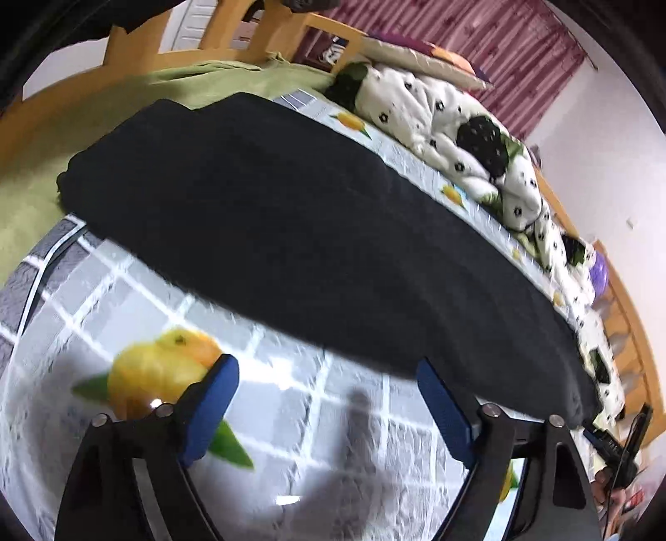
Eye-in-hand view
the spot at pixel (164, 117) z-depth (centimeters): 14
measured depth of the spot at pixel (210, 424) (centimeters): 8
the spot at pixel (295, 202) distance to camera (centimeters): 17
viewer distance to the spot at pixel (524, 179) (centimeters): 47
